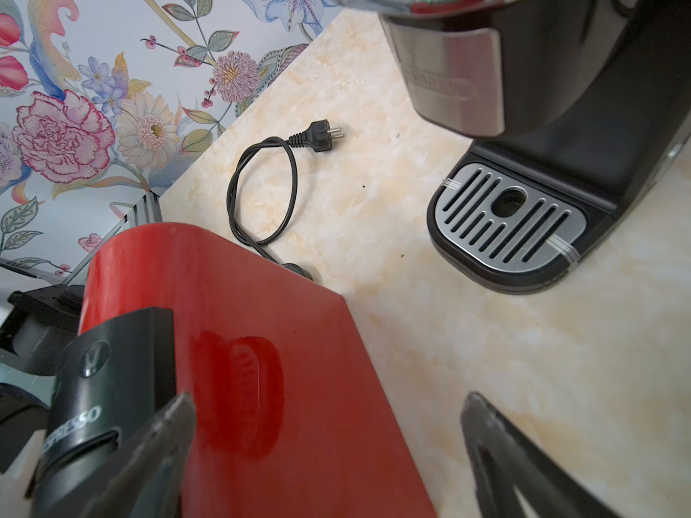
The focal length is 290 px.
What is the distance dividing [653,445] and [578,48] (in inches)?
8.37

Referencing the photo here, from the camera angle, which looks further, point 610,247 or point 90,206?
point 90,206

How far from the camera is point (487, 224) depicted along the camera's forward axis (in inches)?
9.62

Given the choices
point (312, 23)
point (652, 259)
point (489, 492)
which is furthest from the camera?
point (312, 23)

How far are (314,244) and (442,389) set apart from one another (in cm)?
19.2

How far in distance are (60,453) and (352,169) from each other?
33.0 cm

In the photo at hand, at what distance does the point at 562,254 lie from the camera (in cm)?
21.3

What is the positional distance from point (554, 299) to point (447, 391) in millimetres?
103

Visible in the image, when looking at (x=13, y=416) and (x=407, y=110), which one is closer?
(x=13, y=416)

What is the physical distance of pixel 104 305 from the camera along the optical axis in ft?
0.394

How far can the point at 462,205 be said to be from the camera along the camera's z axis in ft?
0.850

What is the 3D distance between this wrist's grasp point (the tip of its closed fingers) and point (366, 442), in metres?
0.114

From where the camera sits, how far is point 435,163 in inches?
12.26

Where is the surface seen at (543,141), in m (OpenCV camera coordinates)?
(0.143, -0.080, 0.217)

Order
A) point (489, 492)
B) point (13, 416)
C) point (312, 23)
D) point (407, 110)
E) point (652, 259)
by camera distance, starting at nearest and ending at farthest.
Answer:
point (489, 492)
point (13, 416)
point (652, 259)
point (407, 110)
point (312, 23)

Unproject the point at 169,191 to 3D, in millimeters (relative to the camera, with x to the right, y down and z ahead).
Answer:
(-350, -124, 548)

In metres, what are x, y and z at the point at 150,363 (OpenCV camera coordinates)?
(-0.075, 0.037, 0.107)

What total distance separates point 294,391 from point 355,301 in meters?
0.144

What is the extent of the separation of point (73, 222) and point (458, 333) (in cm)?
73.1

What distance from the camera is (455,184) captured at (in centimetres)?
26.7

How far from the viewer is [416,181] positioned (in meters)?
0.313

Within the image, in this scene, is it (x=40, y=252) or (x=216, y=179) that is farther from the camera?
(x=40, y=252)

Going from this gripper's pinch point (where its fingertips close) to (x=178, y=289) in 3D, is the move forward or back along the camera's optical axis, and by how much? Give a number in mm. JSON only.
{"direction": "forward", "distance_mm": 35}

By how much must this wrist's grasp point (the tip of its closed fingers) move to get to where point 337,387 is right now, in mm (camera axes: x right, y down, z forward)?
(-1, 32, 100)

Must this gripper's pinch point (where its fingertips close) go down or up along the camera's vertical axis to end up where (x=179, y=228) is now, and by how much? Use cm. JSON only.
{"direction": "up", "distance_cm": 6.3}

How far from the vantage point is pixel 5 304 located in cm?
26.6

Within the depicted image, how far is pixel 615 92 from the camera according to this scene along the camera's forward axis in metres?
0.159
